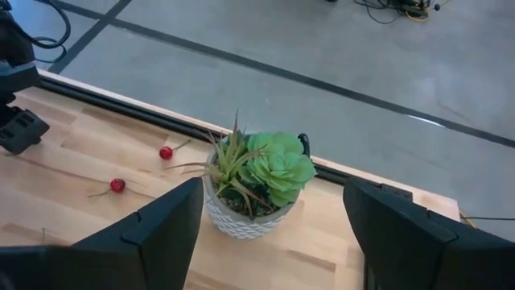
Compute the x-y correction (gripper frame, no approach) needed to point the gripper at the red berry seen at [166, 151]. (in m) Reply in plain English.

The sideways and vertical offset from the gripper's axis to the red berry seen at [166, 151] is 0.167 m left and 0.119 m down.

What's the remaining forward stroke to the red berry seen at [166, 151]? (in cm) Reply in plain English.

In the gripper's forward direction, the gap from the tips to the red berry seen at [166, 151] measures 33.0 cm.

